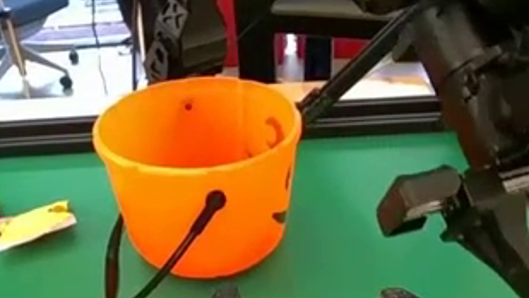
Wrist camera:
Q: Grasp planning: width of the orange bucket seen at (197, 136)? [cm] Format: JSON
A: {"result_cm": 14.7}
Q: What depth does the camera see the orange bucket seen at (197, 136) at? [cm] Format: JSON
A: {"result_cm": 57.2}
